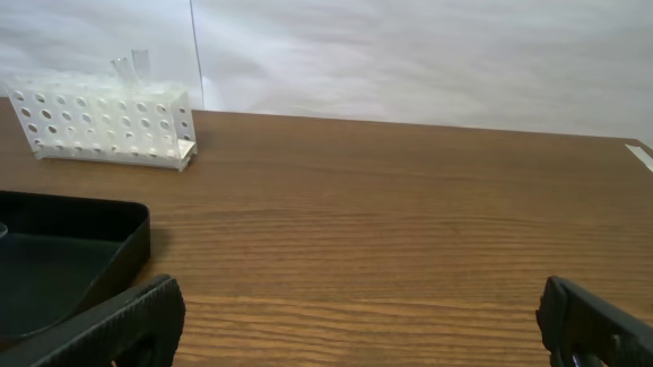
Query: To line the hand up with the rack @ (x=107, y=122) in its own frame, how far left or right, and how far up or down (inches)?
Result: 11.6 inches to the left, then 2.5 inches down
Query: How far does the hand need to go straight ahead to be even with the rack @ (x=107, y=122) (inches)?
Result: 12.8 inches
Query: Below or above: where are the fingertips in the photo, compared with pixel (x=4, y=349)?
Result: above
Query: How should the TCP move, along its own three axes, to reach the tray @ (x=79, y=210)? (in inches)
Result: 9.9 inches to the left, then 4.0 inches down, then 7.7 inches forward
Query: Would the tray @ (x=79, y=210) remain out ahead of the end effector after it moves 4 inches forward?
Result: yes
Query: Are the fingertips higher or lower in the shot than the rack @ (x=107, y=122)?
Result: lower
